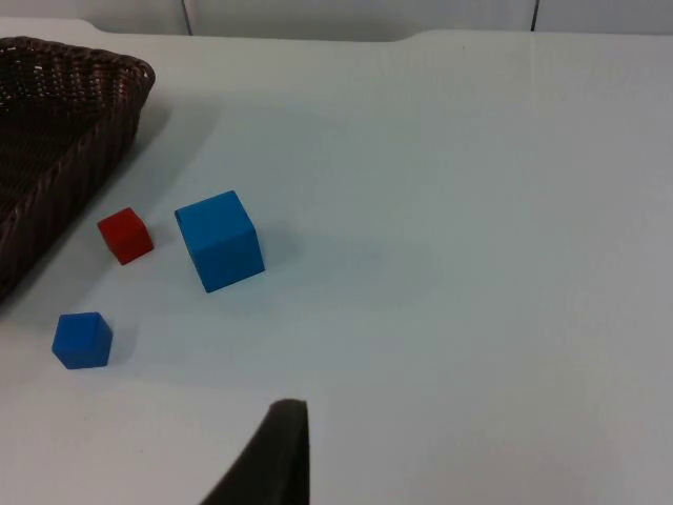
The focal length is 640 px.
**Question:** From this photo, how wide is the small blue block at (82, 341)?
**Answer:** I'd estimate 38mm.

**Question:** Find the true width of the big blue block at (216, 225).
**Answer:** 49mm wide.

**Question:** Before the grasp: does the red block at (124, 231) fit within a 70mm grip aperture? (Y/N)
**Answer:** Y

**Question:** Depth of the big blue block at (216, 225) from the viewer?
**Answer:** It's 474mm away.

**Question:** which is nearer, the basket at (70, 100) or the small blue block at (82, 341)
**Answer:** It looks like the small blue block is nearer.

